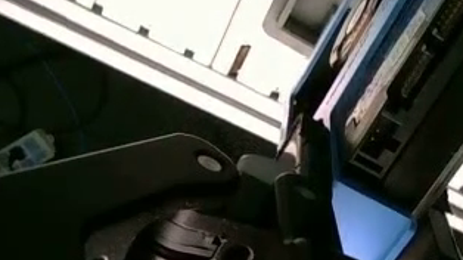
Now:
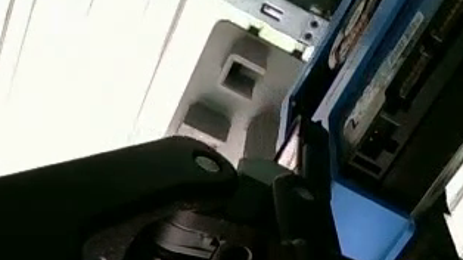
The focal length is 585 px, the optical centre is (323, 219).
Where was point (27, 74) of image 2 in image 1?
out of view
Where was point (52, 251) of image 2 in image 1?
on the gripper
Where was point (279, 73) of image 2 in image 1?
out of view
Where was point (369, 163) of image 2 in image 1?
moved
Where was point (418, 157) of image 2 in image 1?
moved
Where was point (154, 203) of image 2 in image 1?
on the gripper
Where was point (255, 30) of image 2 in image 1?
out of view
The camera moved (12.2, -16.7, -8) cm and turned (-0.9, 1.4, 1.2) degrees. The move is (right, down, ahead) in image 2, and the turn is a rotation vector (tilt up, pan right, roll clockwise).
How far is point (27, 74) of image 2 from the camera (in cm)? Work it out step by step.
Same point in image 1: out of view, so can't triangulate
Estimated depth: about 48.0 cm
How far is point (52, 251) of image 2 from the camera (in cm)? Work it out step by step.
Same point in image 1: it moves with the camera, so can't triangulate
Estimated depth: about 7.5 cm
